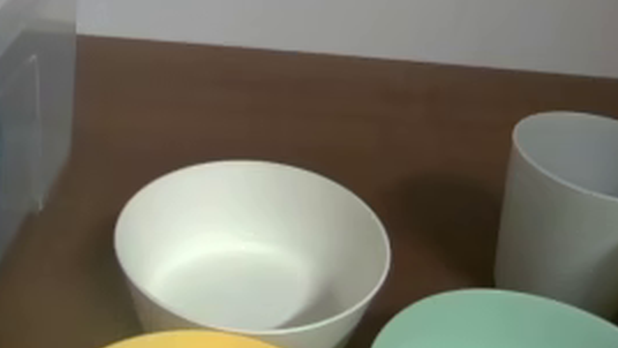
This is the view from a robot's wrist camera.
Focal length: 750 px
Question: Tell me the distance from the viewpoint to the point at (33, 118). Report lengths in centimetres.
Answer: 35.3 centimetres

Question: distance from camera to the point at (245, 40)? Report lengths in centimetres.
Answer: 61.2 centimetres

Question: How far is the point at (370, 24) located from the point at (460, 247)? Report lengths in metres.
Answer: 0.248 metres

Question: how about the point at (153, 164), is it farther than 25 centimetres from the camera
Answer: Yes

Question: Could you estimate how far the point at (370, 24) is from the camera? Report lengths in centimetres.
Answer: 60.7 centimetres

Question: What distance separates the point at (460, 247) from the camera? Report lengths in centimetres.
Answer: 42.1 centimetres

